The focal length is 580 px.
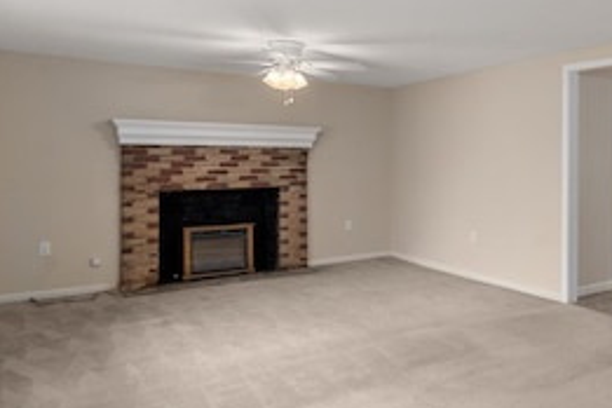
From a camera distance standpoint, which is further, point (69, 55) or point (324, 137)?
point (324, 137)

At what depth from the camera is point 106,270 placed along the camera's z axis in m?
6.43

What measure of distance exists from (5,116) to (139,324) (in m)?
2.32

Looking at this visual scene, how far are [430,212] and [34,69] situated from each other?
157 inches

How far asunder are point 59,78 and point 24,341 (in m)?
2.49

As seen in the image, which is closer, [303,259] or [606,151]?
[606,151]

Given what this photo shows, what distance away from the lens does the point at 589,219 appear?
5006 millimetres

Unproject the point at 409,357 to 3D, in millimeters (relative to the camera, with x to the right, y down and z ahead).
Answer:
(685, 966, 3764)

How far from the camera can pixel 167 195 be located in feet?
21.7

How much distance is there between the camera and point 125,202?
252 inches

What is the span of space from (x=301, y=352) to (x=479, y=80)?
10.7ft

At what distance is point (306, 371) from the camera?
3.70 meters

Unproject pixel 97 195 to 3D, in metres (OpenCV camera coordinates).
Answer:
(-1.80, -0.12, 6.35)

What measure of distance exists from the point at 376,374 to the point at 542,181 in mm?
2459

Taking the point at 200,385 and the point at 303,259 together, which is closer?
the point at 200,385

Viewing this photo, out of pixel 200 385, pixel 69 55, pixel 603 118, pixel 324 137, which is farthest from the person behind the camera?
pixel 324 137

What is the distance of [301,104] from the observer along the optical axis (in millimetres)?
6983

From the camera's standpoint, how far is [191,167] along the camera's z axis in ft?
21.5

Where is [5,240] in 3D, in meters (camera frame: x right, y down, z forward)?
(-2.39, 0.26, 6.08)

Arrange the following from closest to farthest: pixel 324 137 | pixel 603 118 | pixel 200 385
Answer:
1. pixel 200 385
2. pixel 603 118
3. pixel 324 137

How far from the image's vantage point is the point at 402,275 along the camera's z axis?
247 inches

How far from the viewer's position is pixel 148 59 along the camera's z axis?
6.04 metres

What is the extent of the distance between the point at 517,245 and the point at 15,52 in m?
4.76
